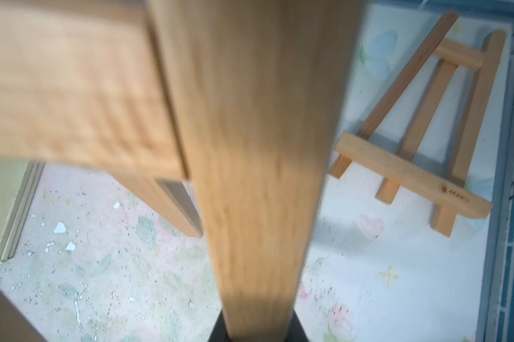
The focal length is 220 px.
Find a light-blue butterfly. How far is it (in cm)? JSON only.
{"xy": [373, 54], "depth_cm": 35.8}
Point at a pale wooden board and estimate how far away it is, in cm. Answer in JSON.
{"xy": [68, 100], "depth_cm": 3.9}
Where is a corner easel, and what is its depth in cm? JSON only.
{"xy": [445, 190], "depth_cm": 27.4}
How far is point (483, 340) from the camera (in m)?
0.299
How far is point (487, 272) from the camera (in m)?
0.312
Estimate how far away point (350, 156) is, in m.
0.307
